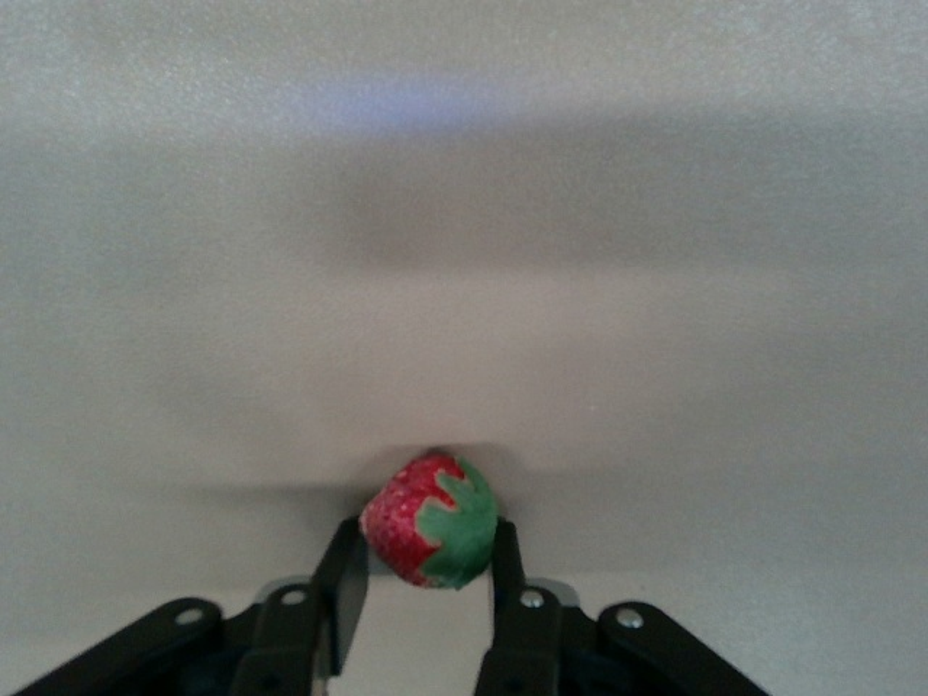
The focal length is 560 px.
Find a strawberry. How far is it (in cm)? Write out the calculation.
Location: (429, 522)
Endpoints: (392, 478), (484, 569)
Size in the image = sqrt((484 - 392)^2 + (569 - 478)^2) = 129 px
Physical size ≈ 3.2 cm
Depth = focal length * physical size / size in the image = 560 * 3.2 / 129 = 13.9 cm
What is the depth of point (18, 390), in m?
0.135
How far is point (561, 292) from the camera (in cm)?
12.9
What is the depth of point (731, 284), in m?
0.129
